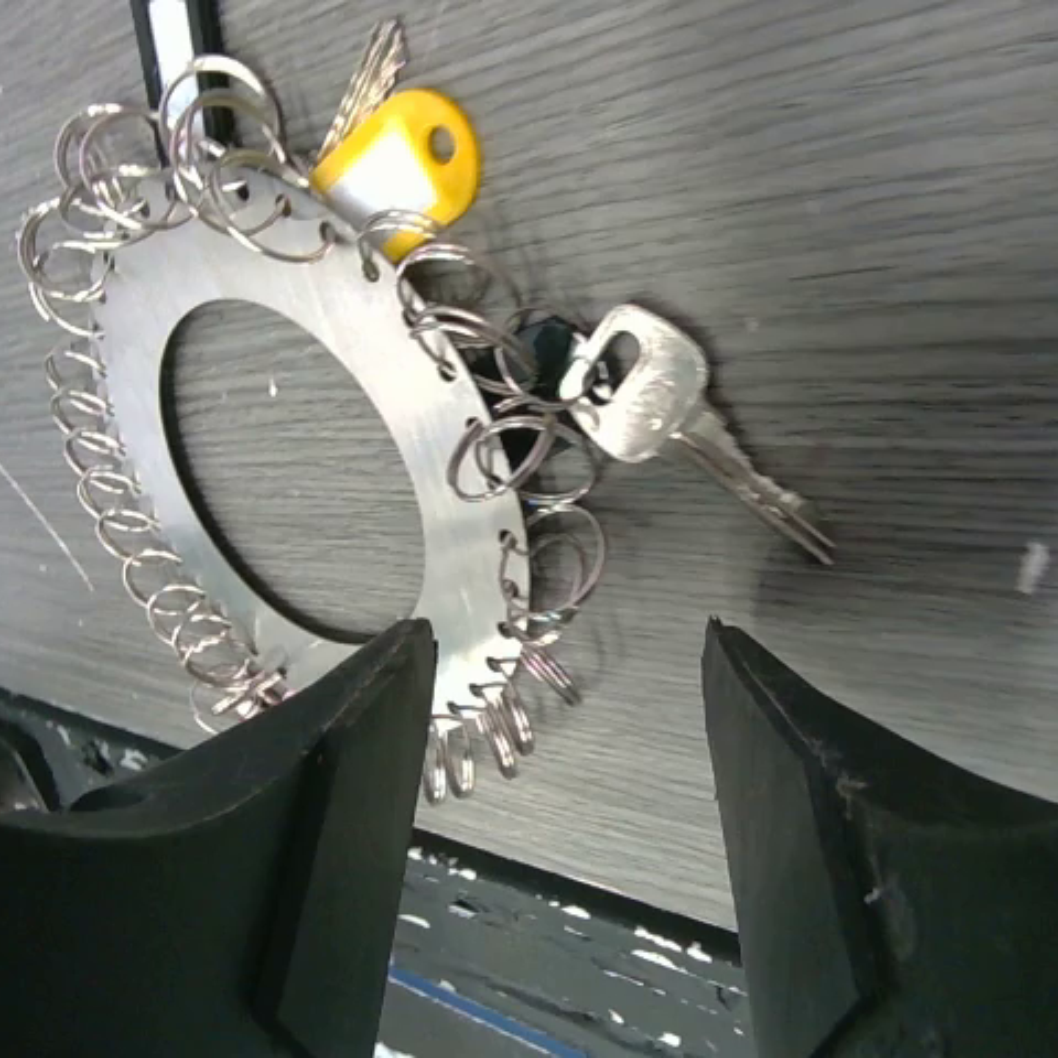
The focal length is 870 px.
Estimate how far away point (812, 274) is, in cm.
12.3
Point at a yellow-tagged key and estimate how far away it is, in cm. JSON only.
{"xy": [411, 155], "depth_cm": 14.7}
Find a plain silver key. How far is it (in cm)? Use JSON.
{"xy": [657, 408], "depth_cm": 14.2}
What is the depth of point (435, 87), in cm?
14.2
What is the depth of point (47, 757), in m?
0.386
